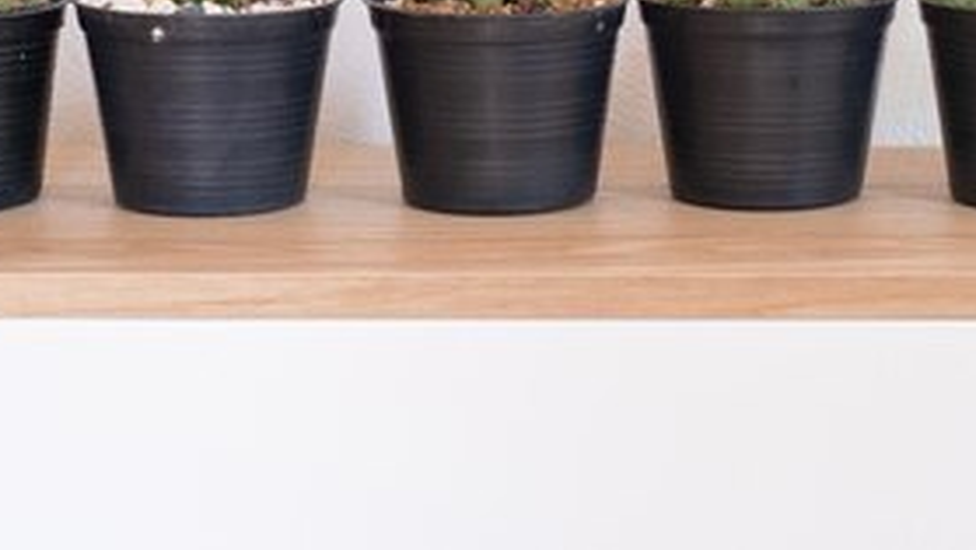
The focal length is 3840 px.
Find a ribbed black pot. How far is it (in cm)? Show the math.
Pixel: (208, 106)
Edges: (103, 110), (320, 99)
Size in the image = sqrt((320 - 103)**2 + (110 - 99)**2) = 217 px
Actual size ~ 7.8 cm
Distance = focal length * actual size / size in the image = 3840 * 7.8 / 217 = 138.0 cm
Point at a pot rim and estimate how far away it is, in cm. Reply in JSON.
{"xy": [767, 12], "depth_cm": 137.2}
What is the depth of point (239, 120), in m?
1.382
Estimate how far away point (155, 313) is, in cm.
130.9
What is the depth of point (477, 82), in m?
1.377
